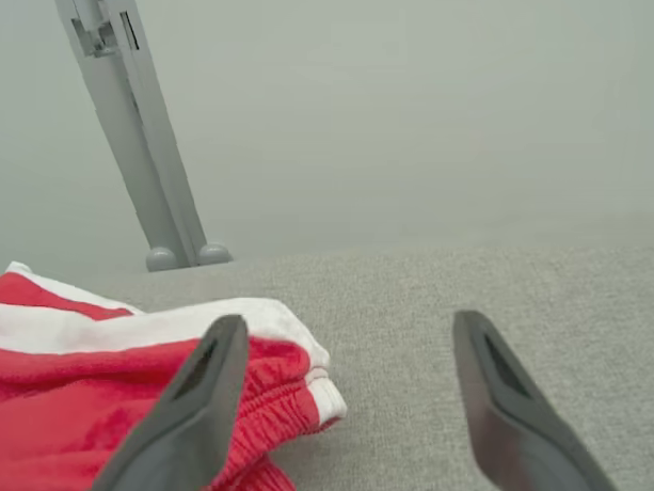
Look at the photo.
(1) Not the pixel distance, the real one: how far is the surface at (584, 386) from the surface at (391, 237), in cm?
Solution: 44
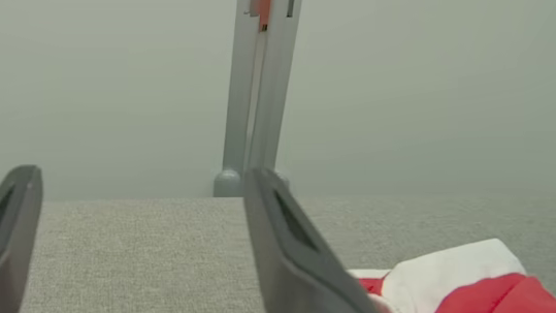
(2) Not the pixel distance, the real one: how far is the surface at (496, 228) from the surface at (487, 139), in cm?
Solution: 41
